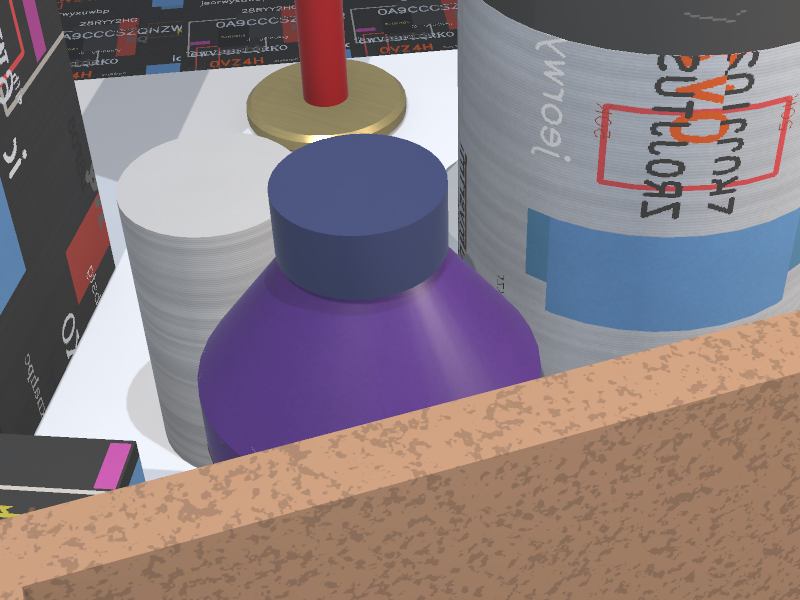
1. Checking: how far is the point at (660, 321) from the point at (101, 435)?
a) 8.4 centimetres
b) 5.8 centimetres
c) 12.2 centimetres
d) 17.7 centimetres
d
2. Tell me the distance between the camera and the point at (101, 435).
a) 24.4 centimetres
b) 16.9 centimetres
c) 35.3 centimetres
c
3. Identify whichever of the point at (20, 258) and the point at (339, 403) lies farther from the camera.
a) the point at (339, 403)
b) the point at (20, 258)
b
